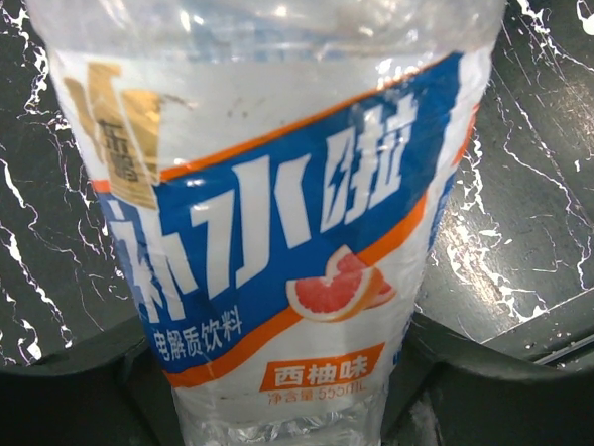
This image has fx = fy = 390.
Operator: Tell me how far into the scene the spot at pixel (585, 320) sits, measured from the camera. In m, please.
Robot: 0.315 m.
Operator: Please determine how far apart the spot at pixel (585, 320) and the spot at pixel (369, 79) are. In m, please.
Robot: 0.363 m.
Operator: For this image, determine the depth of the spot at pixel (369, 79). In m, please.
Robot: 0.045 m.
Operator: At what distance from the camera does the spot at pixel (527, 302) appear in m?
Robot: 0.321 m.
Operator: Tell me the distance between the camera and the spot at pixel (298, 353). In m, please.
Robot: 0.069 m.
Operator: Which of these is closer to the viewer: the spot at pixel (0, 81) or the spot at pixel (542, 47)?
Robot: The spot at pixel (542, 47).
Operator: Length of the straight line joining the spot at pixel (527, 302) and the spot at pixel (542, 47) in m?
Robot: 0.202 m.
